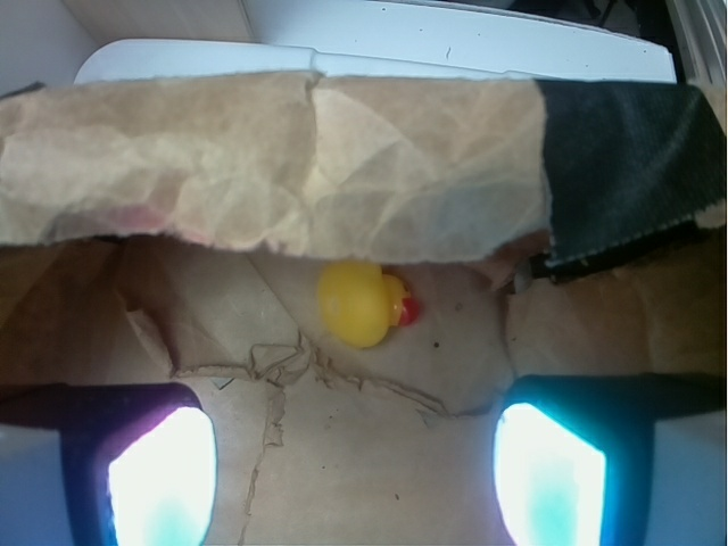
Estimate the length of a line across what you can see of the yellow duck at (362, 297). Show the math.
Actual size ≈ 2.9 cm
Edges: (324, 321), (396, 278)
Size in pixels = √((396 - 324)² + (321 - 278)²) = 84 px
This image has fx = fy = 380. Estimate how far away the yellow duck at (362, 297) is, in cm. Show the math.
Distance from the camera = focal length × actual size / size in pixels = 380 × 2.9 / 84 = 13.1 cm
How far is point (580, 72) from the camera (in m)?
0.159
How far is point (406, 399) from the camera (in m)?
0.138
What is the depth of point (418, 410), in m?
0.138
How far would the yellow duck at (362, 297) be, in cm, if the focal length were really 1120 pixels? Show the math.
Distance from the camera = focal length × actual size / size in pixels = 1120 × 2.9 / 84 = 38.7 cm
